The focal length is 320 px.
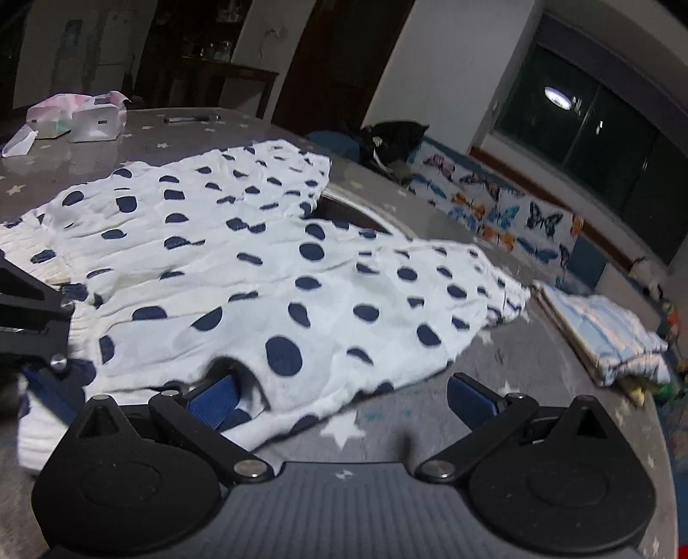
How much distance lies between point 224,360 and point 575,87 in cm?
309.6

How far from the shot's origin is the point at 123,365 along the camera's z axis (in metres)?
0.128

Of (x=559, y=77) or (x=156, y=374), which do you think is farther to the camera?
(x=559, y=77)

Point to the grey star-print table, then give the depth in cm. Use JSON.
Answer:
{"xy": [378, 425], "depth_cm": 17.1}

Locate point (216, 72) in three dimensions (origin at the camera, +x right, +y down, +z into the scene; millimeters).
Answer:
(-988, -1731, 1877)

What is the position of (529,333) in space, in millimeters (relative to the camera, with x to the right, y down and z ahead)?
(216, 44, 326)

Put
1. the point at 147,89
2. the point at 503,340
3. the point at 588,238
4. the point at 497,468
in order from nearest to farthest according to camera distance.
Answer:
the point at 497,468
the point at 503,340
the point at 588,238
the point at 147,89

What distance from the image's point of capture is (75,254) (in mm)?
159

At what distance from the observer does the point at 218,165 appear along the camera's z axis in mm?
374

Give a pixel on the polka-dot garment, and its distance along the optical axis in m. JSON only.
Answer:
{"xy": [265, 266], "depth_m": 0.236}

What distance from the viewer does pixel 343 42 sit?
205.5cm

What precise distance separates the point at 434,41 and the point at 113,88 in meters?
4.169

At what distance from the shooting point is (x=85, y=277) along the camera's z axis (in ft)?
0.493

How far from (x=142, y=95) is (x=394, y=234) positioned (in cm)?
499.3

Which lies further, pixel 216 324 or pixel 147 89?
pixel 147 89

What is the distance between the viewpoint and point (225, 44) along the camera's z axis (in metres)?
2.182

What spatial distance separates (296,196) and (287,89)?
2697 mm

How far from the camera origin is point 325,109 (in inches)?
93.69

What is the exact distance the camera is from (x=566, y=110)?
1842 mm
